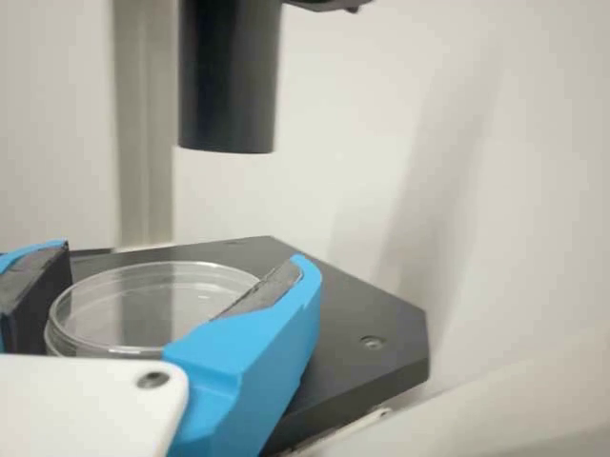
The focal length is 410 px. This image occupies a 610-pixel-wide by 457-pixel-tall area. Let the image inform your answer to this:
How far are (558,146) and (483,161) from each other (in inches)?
2.42

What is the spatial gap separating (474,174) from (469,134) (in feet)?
0.129

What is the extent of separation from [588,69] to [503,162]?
0.096 m

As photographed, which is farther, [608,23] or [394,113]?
[394,113]

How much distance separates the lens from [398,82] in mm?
443

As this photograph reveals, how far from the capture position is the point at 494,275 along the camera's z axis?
0.412 metres

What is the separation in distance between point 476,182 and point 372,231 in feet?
0.424

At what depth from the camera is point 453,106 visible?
416 millimetres

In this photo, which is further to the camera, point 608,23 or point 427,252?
point 427,252

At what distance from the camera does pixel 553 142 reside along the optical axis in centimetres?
36.7

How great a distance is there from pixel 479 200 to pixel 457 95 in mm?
106

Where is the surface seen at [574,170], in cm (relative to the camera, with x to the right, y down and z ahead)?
(23.1, -4.9, 36.1)

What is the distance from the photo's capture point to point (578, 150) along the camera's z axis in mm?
357

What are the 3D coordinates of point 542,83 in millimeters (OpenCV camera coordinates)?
(206, -126, 366)

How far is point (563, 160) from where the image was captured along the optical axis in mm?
365

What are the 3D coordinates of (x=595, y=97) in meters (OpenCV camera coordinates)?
(0.238, -0.107, 0.345)

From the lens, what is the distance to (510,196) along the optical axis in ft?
1.294

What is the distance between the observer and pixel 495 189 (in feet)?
1.318

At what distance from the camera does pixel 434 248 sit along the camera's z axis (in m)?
0.447

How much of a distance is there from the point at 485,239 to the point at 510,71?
15.7 cm
